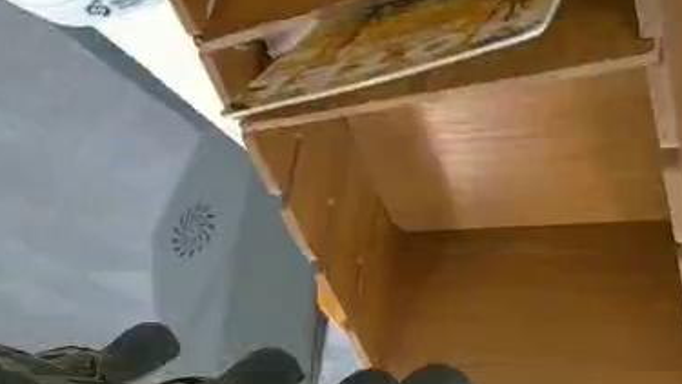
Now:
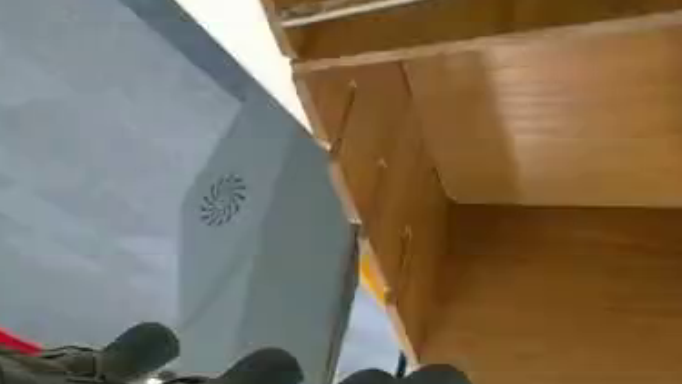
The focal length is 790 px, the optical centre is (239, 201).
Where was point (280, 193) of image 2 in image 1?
[249, 219]
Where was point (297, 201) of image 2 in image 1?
[265, 225]
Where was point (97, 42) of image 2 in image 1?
[56, 82]
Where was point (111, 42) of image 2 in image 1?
[71, 81]
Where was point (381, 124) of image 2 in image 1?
[327, 168]
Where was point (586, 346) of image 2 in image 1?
[527, 354]
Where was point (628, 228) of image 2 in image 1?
[556, 243]
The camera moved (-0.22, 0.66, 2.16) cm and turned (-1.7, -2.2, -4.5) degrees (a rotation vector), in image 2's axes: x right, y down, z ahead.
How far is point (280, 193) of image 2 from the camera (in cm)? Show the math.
In image 1: (249, 219)
Lens distortion: small
Corrected for the turn = (249, 219) rotated by (1.7, 2.2, 4.5) degrees = (279, 198)
Parallax in y = 198 - 193 = 5 px, too small to triangulate
Estimated depth: about 116.0 cm
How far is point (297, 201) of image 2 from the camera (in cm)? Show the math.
In image 1: (265, 225)
Lens distortion: small
Corrected for the turn = (265, 225) rotated by (1.7, 2.2, 4.5) degrees = (294, 205)
Parallax in y = 205 - 201 = 4 px, too small to triangulate
Estimated depth: about 119.1 cm
